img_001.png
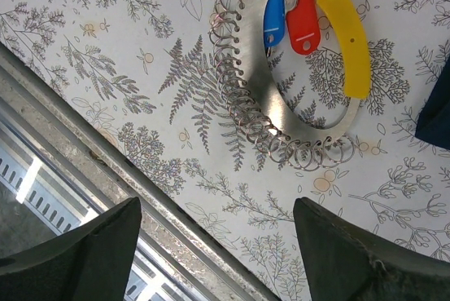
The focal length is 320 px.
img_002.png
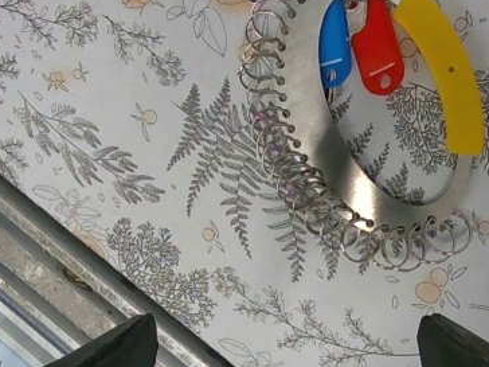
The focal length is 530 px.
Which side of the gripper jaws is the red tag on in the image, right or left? right
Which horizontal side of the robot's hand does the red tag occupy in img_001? right
